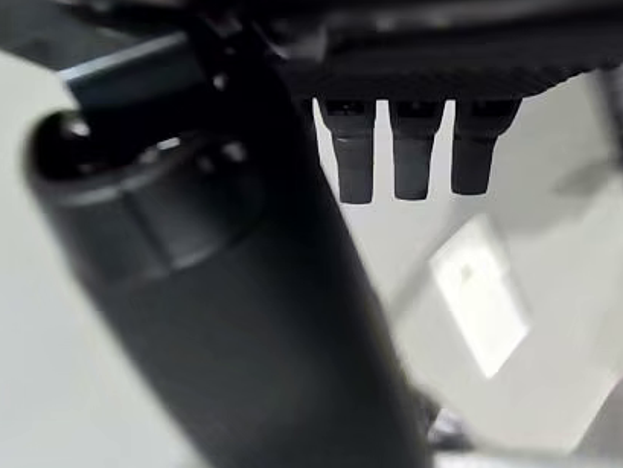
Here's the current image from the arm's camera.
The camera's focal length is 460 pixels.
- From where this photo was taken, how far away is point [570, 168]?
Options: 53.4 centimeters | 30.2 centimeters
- 53.4 centimeters
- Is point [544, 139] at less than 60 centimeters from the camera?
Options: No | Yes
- Yes
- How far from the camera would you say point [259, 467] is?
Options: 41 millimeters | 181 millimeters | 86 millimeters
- 86 millimeters
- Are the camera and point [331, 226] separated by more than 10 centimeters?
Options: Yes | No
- No
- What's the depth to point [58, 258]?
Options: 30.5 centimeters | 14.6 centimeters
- 30.5 centimeters
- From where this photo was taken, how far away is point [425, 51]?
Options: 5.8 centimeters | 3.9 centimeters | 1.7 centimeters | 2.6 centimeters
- 5.8 centimeters
